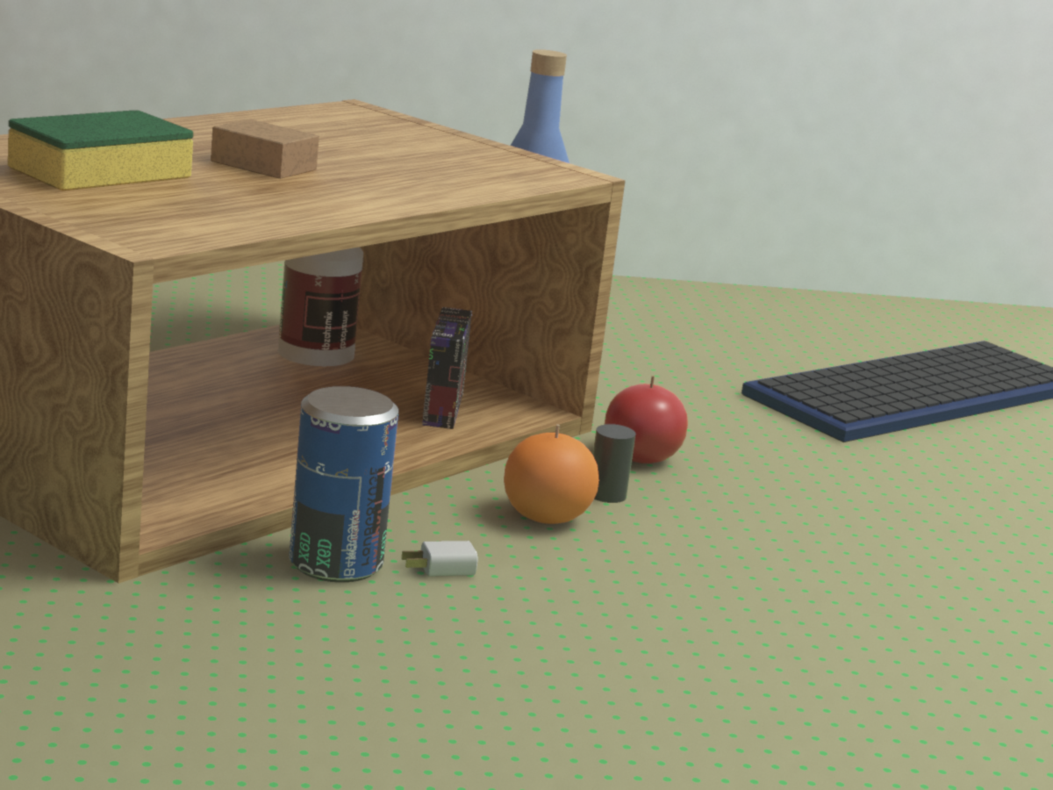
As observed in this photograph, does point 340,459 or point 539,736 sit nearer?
point 539,736

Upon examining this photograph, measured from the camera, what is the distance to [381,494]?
129.1cm

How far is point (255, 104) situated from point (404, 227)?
67.6 cm

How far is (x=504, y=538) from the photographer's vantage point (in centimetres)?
140.4

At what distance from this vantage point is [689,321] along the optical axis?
1.978 m

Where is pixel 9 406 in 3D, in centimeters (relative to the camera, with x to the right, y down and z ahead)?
(-35.6, 0.8, 130.7)

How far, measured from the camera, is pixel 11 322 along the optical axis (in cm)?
128.6

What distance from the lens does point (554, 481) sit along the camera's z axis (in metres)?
1.402

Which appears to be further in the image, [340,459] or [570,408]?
[570,408]

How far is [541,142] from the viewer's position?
5.395ft

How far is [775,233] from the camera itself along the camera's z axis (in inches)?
83.52

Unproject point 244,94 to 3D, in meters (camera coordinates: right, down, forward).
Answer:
(-0.296, -0.315, 1.988)

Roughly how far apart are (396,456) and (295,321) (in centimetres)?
22.5

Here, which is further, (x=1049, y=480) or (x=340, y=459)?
(x=1049, y=480)

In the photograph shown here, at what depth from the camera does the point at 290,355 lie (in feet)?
5.480

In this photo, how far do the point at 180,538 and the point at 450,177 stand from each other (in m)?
0.381

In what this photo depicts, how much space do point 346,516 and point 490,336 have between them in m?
0.422
